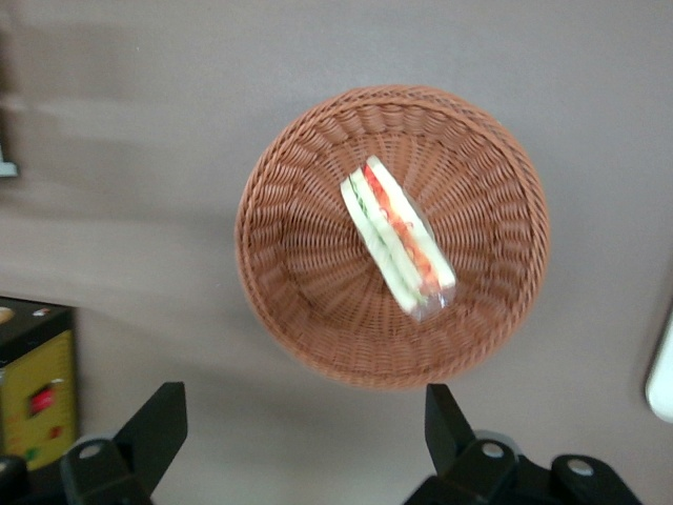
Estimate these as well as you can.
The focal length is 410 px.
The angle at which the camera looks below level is 76 deg.
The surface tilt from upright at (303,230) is 84 deg.
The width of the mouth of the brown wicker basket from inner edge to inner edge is 274mm.
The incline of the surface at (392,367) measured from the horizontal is 56 deg.
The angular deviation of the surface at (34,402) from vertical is 1 deg.
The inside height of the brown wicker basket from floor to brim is 45mm.
